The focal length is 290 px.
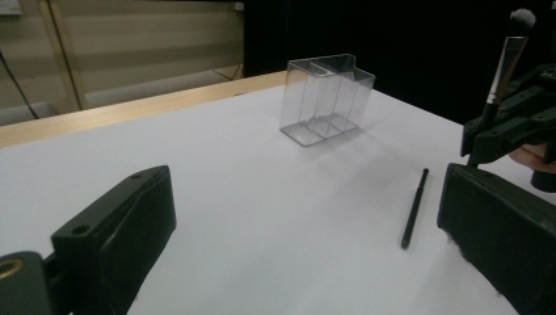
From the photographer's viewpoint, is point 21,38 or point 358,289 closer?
point 358,289

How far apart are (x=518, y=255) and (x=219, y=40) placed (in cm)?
178.6

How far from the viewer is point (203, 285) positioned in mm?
214

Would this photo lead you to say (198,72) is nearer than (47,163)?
No

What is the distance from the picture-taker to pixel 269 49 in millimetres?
1344

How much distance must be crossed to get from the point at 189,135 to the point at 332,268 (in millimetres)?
246

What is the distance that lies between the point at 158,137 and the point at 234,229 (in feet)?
0.593

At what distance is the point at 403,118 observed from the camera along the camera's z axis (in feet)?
1.660

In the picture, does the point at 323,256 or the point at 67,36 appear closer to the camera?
the point at 323,256

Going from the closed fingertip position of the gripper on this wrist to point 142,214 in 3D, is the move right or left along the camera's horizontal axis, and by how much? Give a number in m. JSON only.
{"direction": "left", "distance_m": 0.044}

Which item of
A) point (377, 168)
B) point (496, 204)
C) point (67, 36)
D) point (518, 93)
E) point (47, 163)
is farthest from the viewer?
point (67, 36)

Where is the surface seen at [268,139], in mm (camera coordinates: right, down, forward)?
(-14, -25, 395)

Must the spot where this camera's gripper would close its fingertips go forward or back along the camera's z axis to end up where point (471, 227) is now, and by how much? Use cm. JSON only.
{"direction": "back", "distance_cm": 3.6}

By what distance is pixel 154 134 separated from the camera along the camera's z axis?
1.209 feet

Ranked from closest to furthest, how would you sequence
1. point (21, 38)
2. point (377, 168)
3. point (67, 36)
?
point (377, 168), point (21, 38), point (67, 36)

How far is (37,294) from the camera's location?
0.047 metres

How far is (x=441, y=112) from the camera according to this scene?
877 mm

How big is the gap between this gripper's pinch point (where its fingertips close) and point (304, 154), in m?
0.264

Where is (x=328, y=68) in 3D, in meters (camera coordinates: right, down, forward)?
(0.072, -0.129, 0.411)

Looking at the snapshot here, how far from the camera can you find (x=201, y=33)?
5.098 feet

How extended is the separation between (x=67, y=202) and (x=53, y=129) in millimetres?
191

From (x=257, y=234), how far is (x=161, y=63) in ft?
4.808

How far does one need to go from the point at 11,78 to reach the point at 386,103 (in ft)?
4.480

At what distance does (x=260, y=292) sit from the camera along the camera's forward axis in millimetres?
216

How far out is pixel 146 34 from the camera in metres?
1.362

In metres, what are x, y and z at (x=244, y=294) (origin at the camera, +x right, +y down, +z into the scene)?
(-0.025, 0.102, 0.212)

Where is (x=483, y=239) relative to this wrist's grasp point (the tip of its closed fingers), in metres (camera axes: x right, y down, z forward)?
(0.044, 0.014, -0.040)
